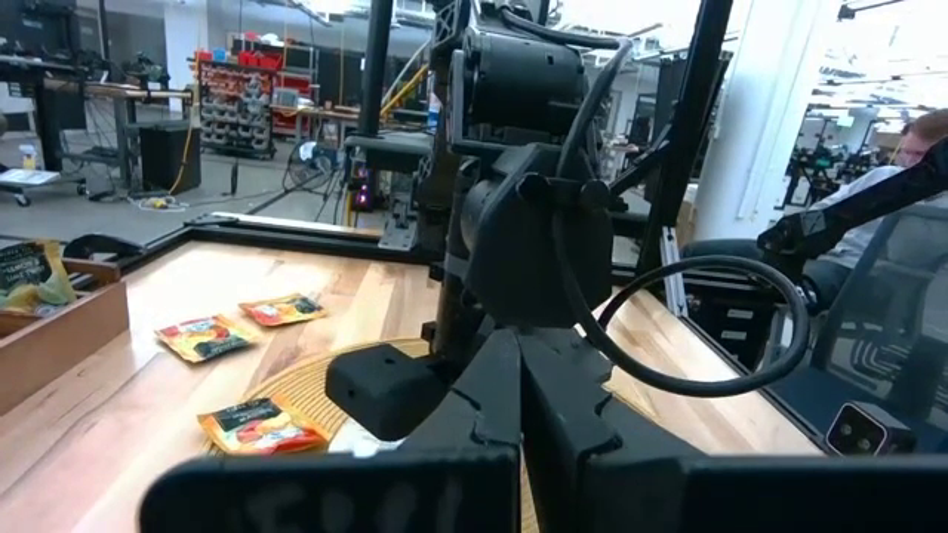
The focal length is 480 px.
> How far ahead along the tool axis is the wooden tray located at (48, 342) from the TCP?
0.228 metres
> The wooden tray located at (48, 342), left of the hand or right of it?
left
